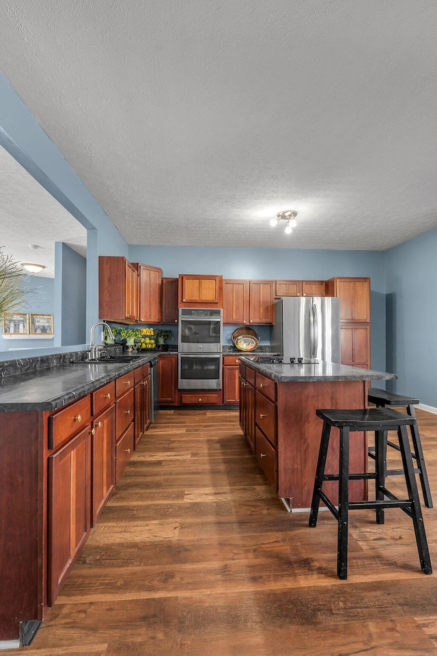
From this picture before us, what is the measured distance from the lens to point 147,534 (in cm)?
182

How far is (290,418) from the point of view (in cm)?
203

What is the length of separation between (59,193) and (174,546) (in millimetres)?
2724

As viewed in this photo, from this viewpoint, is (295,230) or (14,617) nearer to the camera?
(14,617)

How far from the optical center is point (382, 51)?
1.69m

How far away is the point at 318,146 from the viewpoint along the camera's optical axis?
2545 millimetres

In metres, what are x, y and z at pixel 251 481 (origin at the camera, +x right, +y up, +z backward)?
(0.26, -1.22, -2.49)

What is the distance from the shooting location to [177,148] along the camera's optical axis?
101 inches

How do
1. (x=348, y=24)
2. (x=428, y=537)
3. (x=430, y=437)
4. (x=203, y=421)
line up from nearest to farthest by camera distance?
1. (x=348, y=24)
2. (x=428, y=537)
3. (x=430, y=437)
4. (x=203, y=421)

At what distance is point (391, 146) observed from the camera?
8.38ft

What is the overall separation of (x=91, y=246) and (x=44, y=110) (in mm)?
1584

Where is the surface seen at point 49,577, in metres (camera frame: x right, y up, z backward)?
(-0.65, -0.96, -1.20)

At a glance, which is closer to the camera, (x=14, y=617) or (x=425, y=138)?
(x=14, y=617)

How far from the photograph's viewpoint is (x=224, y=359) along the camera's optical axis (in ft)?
16.5

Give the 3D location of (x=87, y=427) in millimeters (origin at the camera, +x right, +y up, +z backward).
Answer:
(-674, -509, -1604)

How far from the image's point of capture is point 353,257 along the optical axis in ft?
19.0

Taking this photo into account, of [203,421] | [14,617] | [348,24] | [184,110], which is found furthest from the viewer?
[203,421]

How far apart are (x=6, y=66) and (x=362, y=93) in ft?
6.97

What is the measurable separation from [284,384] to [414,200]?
3.05 metres

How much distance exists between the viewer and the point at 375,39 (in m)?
1.62

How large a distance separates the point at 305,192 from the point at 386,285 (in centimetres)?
329

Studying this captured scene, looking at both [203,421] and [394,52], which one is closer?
[394,52]

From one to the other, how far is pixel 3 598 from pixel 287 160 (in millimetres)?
3252
